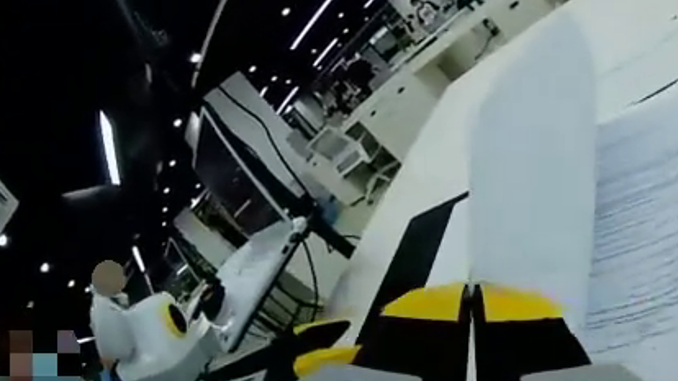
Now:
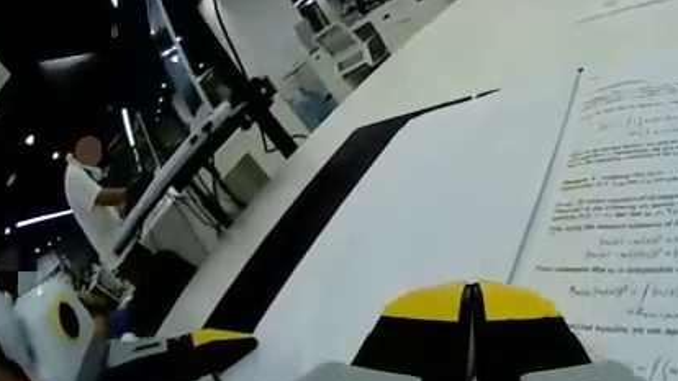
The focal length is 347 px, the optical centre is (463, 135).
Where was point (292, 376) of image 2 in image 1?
hidden
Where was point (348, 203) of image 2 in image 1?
[435, 264]
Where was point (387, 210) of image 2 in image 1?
[469, 257]
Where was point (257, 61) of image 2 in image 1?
hidden
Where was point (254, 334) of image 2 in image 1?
hidden
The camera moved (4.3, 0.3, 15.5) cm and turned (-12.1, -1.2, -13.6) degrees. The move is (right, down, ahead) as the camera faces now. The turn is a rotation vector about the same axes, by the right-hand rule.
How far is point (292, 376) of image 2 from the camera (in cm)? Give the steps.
In image 1: hidden, so can't triangulate
Estimated depth ≈ 13.4 cm
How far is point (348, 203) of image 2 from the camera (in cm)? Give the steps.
In image 1: (435, 264)
Lens distortion: too large to triangulate
Estimated depth ≈ 26.8 cm
